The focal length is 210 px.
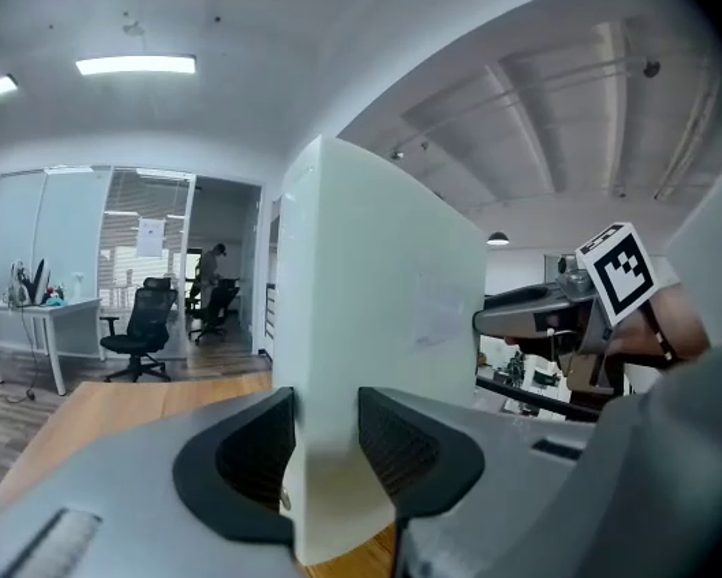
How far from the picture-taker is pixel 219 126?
1900 millimetres

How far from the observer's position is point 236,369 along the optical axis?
1.991 metres

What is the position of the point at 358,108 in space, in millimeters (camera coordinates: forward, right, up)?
(1098, 25, 1172)

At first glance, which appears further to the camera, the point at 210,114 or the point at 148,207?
the point at 210,114

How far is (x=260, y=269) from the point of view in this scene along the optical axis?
247.0 centimetres

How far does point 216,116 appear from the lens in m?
1.843

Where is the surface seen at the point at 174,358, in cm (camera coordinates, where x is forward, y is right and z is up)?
(182.6, -226.6, -87.8)

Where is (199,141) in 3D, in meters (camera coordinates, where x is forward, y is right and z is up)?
(1.796, -1.974, 1.938)

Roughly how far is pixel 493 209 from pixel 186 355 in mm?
7636

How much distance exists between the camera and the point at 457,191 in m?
4.775

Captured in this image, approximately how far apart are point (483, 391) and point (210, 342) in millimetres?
3498

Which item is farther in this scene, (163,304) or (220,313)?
(220,313)

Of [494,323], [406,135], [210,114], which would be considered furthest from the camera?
[406,135]

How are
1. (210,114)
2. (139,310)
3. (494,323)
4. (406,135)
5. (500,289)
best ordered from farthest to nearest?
(500,289)
(406,135)
(210,114)
(139,310)
(494,323)

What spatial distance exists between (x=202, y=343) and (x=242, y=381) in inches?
116.66

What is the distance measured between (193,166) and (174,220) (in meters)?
0.754

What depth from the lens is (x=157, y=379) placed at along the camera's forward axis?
129.6 centimetres

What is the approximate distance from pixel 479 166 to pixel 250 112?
13.872ft

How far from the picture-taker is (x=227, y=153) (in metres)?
2.045

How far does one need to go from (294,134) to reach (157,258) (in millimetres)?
2325

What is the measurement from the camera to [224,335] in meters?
3.072

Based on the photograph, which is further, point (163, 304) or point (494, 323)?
point (163, 304)

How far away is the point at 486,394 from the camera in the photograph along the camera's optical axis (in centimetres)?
46.8
